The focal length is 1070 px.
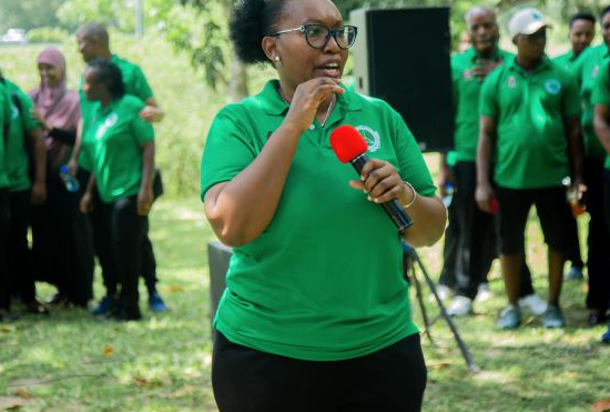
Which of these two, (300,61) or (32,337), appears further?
(32,337)

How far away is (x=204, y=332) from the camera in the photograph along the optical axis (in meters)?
7.99

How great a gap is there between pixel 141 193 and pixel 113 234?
1.34 ft

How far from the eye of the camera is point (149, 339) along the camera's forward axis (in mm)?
7765

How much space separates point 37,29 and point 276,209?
22185 millimetres

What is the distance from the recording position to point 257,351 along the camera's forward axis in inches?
109

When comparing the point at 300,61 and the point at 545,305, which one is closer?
the point at 300,61

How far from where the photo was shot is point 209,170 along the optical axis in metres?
2.77

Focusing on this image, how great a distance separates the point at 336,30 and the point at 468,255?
573 centimetres

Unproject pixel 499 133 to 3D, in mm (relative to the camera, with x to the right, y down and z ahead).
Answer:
(1374, -509, 7602)

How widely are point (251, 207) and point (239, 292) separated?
32 centimetres

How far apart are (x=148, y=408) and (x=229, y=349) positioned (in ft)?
11.0

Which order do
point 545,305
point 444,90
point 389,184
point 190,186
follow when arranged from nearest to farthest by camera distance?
point 389,184
point 444,90
point 545,305
point 190,186

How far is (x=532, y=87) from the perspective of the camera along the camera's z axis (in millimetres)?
7391

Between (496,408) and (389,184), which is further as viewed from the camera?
(496,408)

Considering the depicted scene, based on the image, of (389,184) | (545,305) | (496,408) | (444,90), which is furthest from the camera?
(545,305)

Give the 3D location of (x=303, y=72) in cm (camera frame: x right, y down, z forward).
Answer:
(0, -36, 290)

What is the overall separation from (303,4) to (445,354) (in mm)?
4456

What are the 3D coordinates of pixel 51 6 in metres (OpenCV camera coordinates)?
(-6.63, -5.22, 27.77)

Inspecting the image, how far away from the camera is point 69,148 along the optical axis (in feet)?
29.4

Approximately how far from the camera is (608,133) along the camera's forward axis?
701 cm

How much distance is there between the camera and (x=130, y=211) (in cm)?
806

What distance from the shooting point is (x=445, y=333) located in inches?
300
